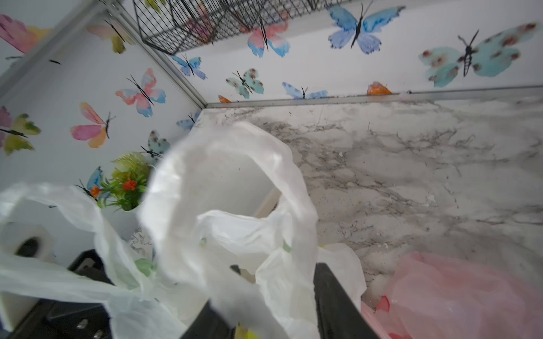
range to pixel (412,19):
34 centimeters
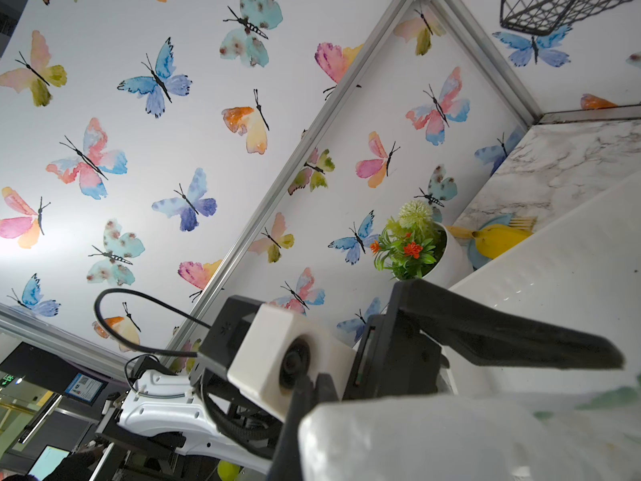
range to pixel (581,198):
47 centimeters
